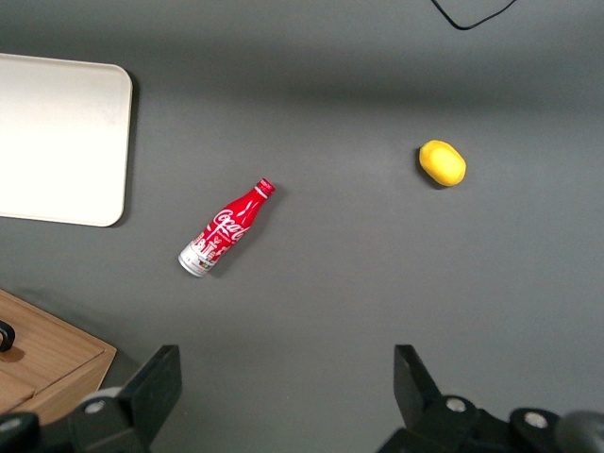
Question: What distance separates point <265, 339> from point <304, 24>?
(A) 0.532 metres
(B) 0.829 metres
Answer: (A) 0.532 metres

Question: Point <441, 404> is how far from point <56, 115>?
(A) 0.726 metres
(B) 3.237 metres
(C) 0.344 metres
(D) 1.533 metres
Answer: (A) 0.726 metres

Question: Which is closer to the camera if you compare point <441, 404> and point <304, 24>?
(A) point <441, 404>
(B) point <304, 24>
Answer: (A) point <441, 404>

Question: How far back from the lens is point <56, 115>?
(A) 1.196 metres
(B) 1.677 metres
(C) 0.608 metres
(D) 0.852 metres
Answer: (C) 0.608 metres

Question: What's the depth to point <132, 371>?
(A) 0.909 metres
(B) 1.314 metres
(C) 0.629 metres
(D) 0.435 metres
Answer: (C) 0.629 metres

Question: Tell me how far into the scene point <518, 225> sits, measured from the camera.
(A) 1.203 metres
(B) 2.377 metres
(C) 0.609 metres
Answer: (C) 0.609 metres

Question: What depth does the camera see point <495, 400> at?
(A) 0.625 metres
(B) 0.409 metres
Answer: (A) 0.625 metres

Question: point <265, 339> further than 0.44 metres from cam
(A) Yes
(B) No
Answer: (A) Yes

